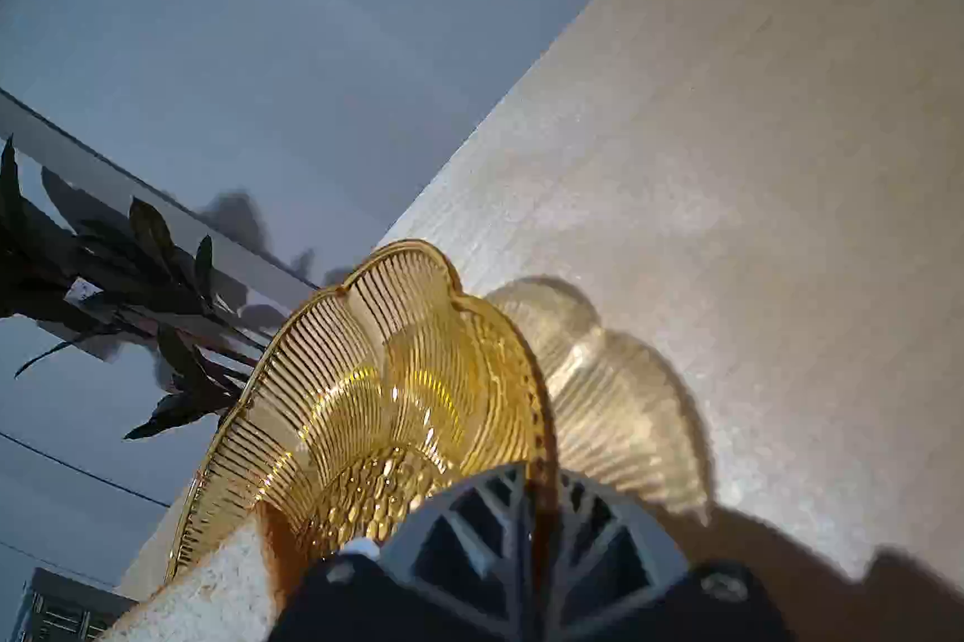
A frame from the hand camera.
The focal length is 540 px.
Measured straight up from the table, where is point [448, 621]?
5.2 cm

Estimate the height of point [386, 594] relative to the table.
5.7 cm

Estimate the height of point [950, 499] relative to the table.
0.0 cm

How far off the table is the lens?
10.0 cm

